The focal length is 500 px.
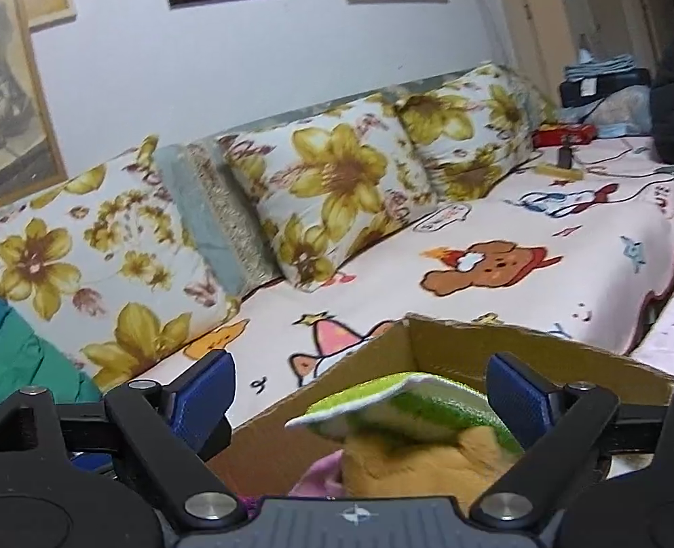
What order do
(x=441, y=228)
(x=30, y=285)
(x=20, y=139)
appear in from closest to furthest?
1. (x=30, y=285)
2. (x=20, y=139)
3. (x=441, y=228)

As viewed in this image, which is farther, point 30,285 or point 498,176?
point 498,176

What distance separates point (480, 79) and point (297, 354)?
1036 millimetres

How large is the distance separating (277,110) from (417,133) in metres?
0.366

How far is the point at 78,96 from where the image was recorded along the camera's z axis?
2.991ft

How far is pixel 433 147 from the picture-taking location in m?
1.257

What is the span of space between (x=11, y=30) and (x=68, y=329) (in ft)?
2.058

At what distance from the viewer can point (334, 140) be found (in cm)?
100.4

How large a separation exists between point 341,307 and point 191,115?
589 mm

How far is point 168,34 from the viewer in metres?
1.023

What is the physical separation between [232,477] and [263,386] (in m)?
0.410

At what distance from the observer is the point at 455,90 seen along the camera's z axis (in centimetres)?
130.7

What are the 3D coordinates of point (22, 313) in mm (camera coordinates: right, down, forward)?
(-459, 65, 631)

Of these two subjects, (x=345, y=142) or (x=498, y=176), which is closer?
(x=345, y=142)

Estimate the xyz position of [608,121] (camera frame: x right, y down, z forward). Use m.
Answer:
(0.920, -0.508, 1.475)

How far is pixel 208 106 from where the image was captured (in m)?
1.111

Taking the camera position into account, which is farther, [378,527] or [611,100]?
[611,100]

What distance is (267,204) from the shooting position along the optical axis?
38.67 inches

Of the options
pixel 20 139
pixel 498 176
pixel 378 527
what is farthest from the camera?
pixel 498 176

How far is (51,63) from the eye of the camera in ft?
2.819

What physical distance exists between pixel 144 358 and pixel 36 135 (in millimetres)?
502

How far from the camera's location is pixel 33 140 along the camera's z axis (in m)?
0.835

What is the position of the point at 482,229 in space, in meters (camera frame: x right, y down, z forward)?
(0.312, -0.093, 1.047)
